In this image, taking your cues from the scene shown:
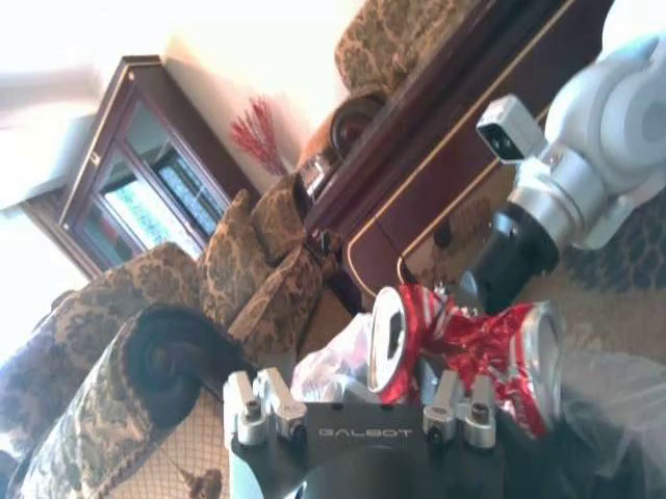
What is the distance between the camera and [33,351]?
1.145 m

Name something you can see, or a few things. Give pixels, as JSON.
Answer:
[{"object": "can", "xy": [468, 348]}]

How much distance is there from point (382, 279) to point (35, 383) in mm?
1143

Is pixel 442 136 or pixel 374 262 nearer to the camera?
pixel 442 136

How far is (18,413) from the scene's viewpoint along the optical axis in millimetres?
1033

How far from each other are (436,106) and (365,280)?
0.330m

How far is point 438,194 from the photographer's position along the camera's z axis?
716mm

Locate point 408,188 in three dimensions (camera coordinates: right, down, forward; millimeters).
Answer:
(154, -103, 726)

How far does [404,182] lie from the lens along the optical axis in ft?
2.376

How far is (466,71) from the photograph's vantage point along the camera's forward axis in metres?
0.632

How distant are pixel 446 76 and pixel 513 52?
0.386 feet

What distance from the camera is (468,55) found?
620 millimetres

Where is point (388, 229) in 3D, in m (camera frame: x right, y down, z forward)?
(0.117, -0.039, 0.760)

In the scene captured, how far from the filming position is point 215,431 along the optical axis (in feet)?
2.676

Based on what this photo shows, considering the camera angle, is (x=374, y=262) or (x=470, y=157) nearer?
(x=470, y=157)

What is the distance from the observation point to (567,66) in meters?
0.593

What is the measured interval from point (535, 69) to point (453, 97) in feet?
0.466
